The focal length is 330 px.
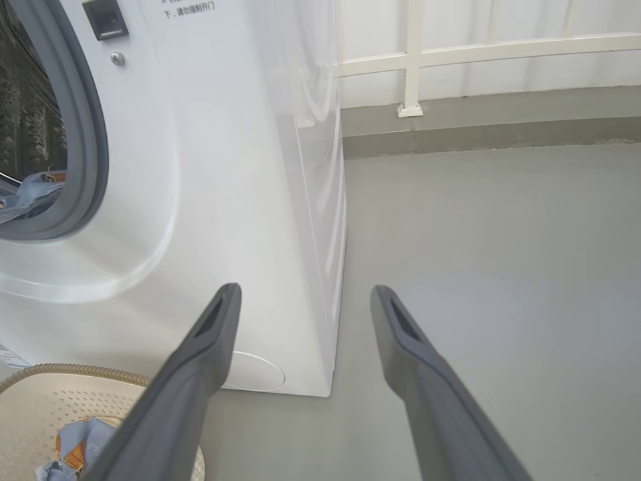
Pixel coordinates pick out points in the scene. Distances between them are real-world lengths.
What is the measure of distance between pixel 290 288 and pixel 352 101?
86.7cm

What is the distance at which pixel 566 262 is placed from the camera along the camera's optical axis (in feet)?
1.914

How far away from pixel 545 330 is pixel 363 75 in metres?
0.796

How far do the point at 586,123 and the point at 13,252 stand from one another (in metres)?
1.167

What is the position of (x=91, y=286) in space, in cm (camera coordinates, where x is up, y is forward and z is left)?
(-5.2, 34.7, 26.0)

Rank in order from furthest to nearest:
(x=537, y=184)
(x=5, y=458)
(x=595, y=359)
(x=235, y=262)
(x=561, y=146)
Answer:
(x=561, y=146)
(x=537, y=184)
(x=595, y=359)
(x=5, y=458)
(x=235, y=262)

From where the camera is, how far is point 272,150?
0.207 meters

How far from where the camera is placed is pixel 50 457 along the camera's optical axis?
1.336 feet

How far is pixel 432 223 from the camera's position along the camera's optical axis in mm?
706

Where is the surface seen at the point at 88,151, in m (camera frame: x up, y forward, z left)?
(0.070, 0.239, 0.182)

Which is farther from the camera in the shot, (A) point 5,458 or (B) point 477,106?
(B) point 477,106

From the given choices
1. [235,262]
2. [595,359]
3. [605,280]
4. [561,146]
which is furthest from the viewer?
[561,146]

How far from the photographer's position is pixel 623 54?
0.886m

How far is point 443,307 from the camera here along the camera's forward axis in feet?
1.797

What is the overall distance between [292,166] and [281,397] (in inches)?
14.39

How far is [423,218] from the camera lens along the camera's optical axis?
0.723m

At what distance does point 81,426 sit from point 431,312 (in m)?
0.537

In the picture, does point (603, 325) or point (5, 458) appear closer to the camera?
point (5, 458)

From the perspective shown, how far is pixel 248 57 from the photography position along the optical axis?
17.2cm

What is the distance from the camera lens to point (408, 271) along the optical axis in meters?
0.615

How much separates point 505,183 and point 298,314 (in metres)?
0.675

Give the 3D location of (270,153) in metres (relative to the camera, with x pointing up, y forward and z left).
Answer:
(0.056, 0.208, 0.032)

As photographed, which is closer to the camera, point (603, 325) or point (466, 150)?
point (603, 325)
